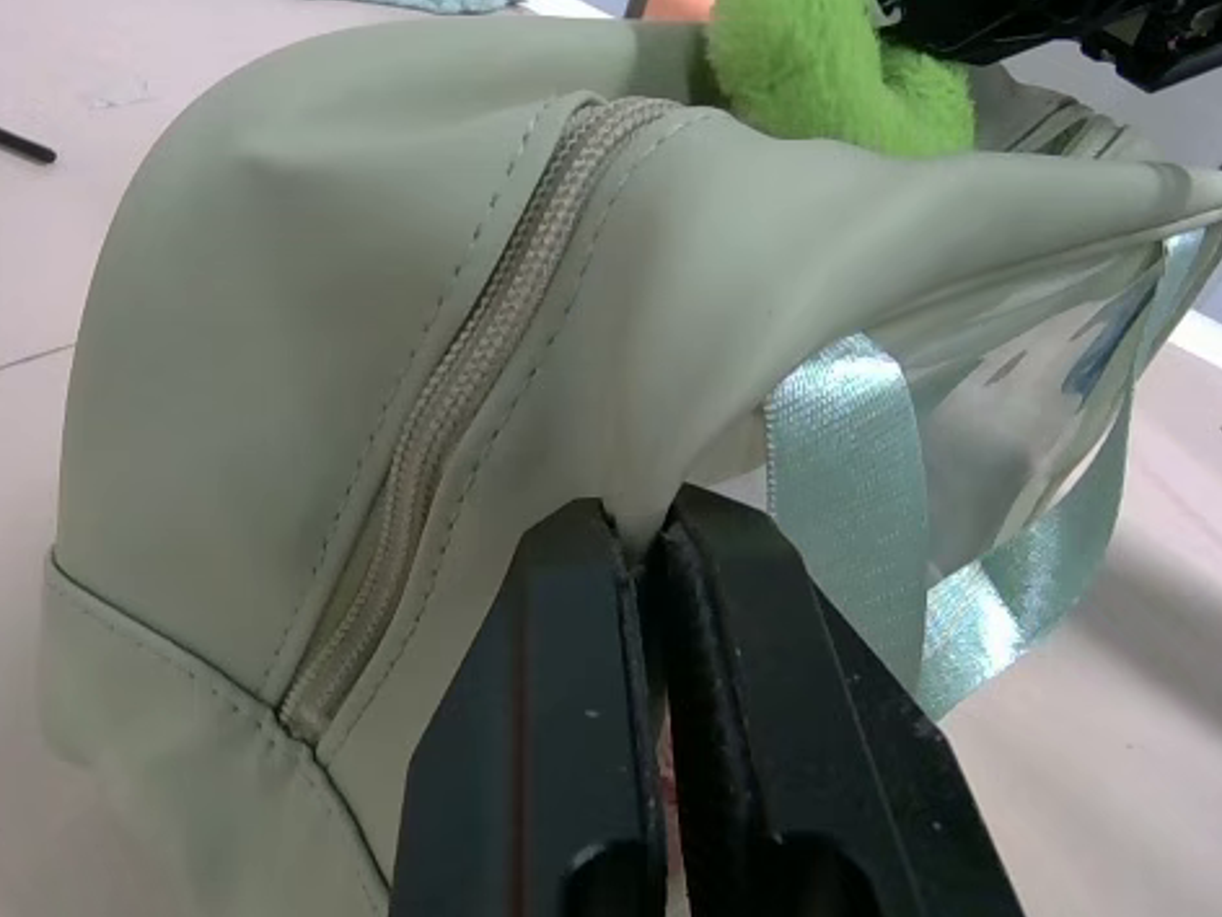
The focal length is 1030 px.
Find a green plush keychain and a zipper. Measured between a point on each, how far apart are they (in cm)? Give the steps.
Green plush keychain: pixel (806, 68), depth ≈ 14.9 cm
Zipper: pixel (482, 348), depth ≈ 11.6 cm
Difference across the image ≈ 6.4 cm
Depth difference = 14.9 - 11.6 = 3.3 cm
Total distance = sqrt(difference across the image^2 + depth difference^2) = sqrt(6.4^2 + 3.3^2) = 7.2 cm
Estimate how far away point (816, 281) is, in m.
0.106
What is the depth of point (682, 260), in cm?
10.5
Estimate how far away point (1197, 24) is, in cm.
19.3
